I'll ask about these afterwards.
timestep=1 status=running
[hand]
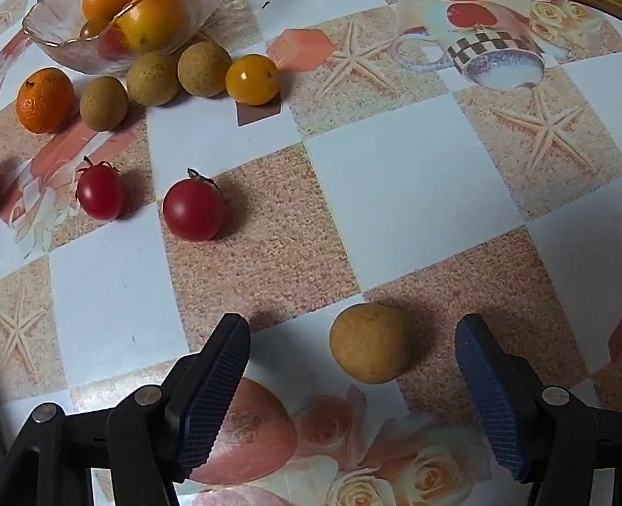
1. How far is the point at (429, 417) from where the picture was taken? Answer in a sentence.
From the lens, the point at (429, 417) is about 4.5 in away.
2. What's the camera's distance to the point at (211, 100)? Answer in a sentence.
As far as I can tell, the point at (211, 100) is 6.3 in from the camera.
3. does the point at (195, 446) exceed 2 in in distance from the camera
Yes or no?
Yes.
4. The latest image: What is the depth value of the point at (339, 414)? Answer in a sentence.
From the lens, the point at (339, 414) is about 4.7 in away.
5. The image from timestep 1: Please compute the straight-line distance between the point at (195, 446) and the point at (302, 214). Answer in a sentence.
Measured in 3D, the distance from the point at (195, 446) to the point at (302, 214) is 3.5 in.
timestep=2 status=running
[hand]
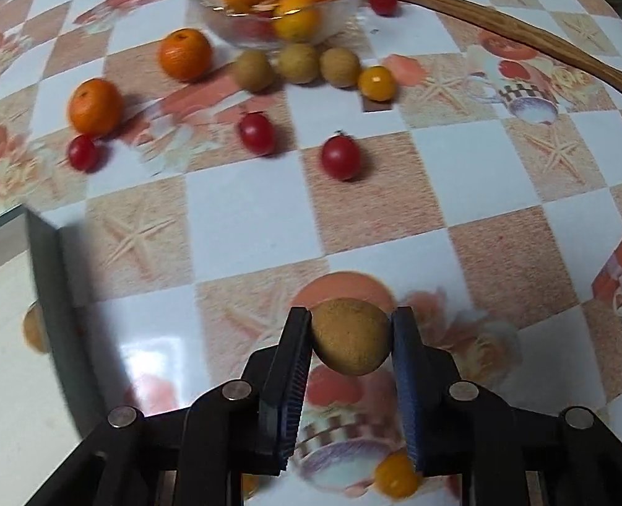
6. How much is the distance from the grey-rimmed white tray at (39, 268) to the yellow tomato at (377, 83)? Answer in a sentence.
The grey-rimmed white tray at (39, 268) and the yellow tomato at (377, 83) are 8.3 in apart.
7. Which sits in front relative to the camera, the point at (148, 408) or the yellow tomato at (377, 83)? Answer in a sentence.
Comparing the point at (148, 408) and the yellow tomato at (377, 83), the smaller distance from the camera belongs to the point at (148, 408).
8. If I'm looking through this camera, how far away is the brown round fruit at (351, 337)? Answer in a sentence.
The brown round fruit at (351, 337) lies at roughly 4.3 in from the camera.
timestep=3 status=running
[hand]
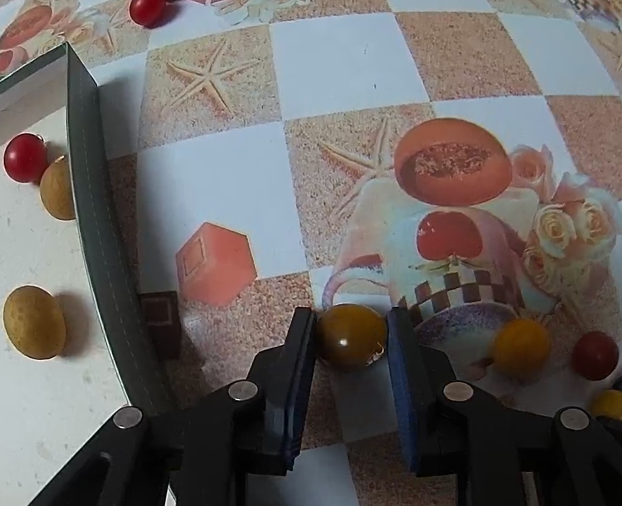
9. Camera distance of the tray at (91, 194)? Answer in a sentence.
The tray at (91, 194) lies at roughly 4.9 in from the camera.
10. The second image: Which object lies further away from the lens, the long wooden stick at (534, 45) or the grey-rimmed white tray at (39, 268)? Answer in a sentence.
Between the long wooden stick at (534, 45) and the grey-rimmed white tray at (39, 268), the one lying at greater depth is the long wooden stick.
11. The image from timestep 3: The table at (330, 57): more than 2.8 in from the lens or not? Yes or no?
Yes.
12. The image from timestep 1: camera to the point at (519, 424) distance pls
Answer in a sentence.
The point at (519, 424) is at a depth of 2.6 in.
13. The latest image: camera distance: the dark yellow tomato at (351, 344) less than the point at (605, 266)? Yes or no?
Yes.
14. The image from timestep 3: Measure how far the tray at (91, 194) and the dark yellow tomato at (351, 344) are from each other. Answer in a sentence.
The vector from the tray at (91, 194) to the dark yellow tomato at (351, 344) has a length of 4.2 in.
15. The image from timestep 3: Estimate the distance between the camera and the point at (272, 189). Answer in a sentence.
The photo places the point at (272, 189) at a depth of 5.7 in.
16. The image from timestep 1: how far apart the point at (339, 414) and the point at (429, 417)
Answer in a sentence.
The 3D distance between the point at (339, 414) and the point at (429, 417) comes to 1.2 in.
